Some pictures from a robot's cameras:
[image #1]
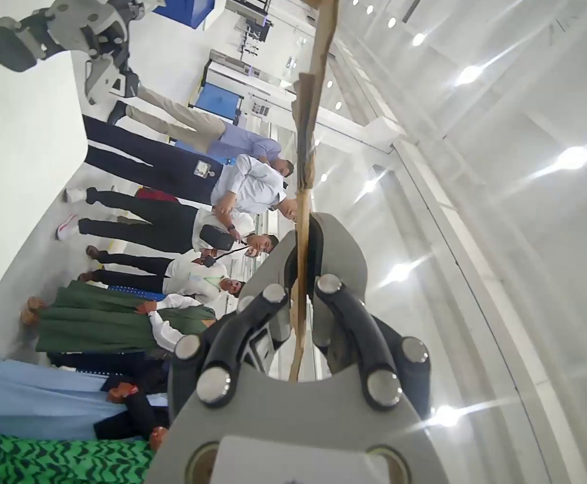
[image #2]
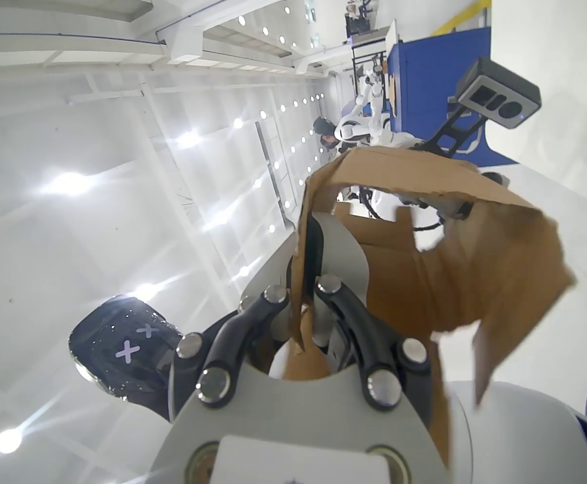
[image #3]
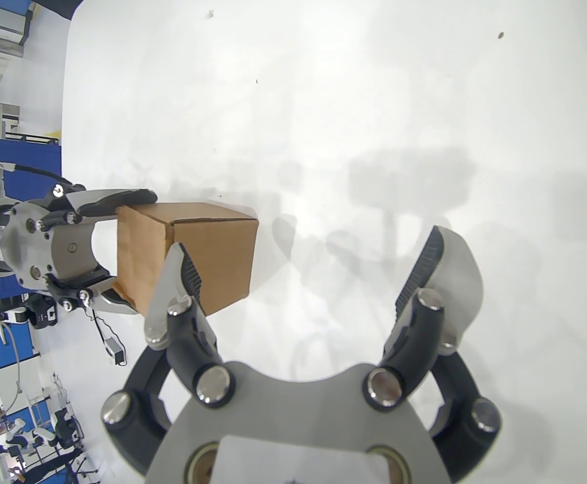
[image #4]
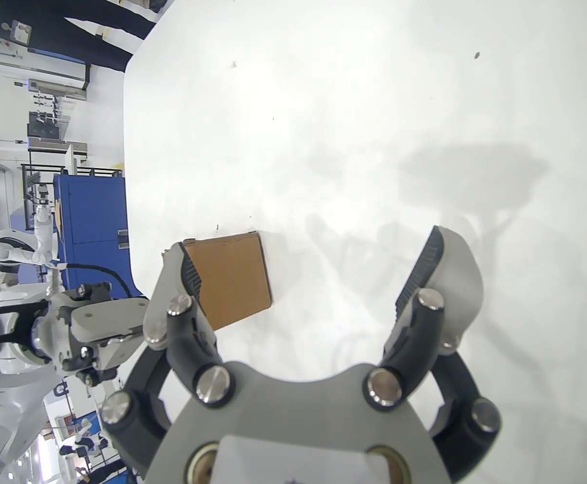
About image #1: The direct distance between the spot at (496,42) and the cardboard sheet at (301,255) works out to 4.50 m.
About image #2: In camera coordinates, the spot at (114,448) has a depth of 2.59 m.
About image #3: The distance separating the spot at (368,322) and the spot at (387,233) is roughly 0.07 m.
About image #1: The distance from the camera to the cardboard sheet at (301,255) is 0.11 m.
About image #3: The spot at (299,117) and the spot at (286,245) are 0.10 m apart.
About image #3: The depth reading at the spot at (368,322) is 0.17 m.
